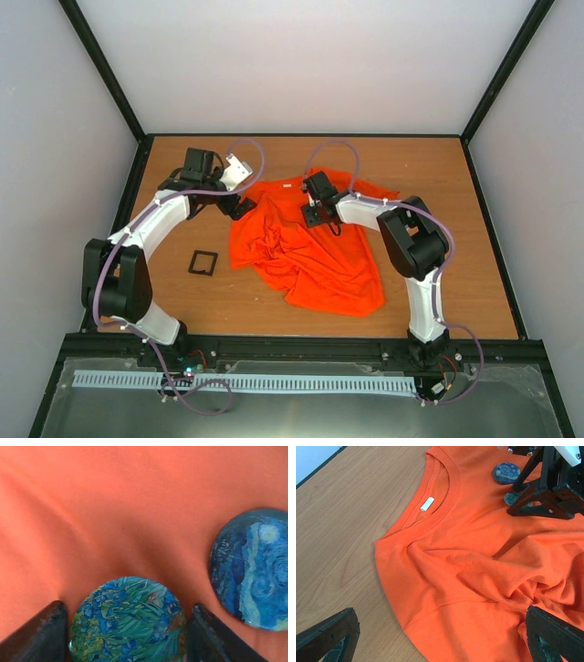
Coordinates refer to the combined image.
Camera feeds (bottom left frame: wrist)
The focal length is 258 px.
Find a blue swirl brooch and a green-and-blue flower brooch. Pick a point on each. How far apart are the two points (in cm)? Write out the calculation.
Blue swirl brooch: pixel (270, 569), depth ≈ 9.2 cm
Green-and-blue flower brooch: pixel (127, 632), depth ≈ 8.8 cm
Offset in the image plane ≈ 5.6 cm
Depth offset = 9.2 − 8.8 = 0.4 cm
Straight-line distance = √(offset in the image plane² + depth offset²) = √(5.6² + 0.4²) = 5.6 cm
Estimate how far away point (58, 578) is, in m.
0.10
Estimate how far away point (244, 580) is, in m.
0.09
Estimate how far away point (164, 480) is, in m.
0.10
